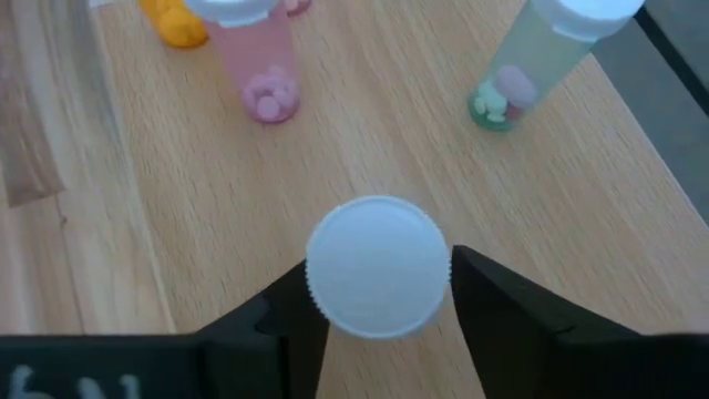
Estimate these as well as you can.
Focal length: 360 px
<question>What lateral offset separates the white cap located at (378, 256) from the gripper's fingertips? Report lengths in cm.</question>
<answer>left 0.7</answer>
<question>Give the vertical distance between the gripper's pointing direction and the white cap located at (378, 256) in the hand-mounted camera view. Report lengths in cm.</question>
<answer>up 2.4</answer>
